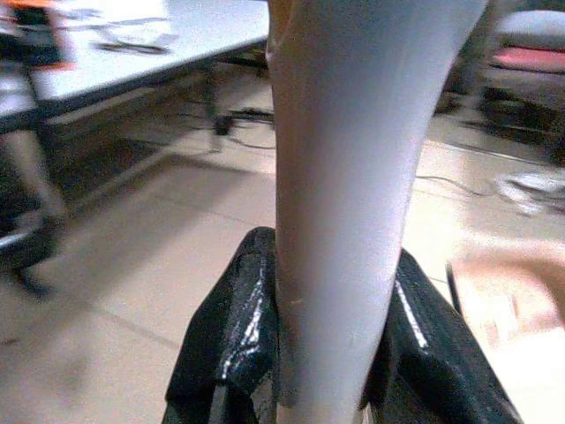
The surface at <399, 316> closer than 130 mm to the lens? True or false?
true
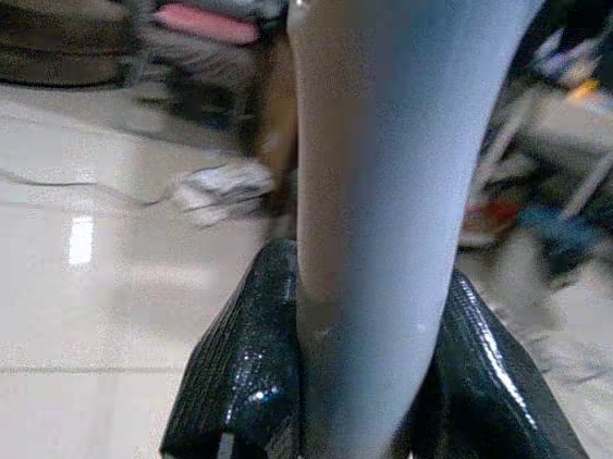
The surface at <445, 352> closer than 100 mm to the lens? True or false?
true
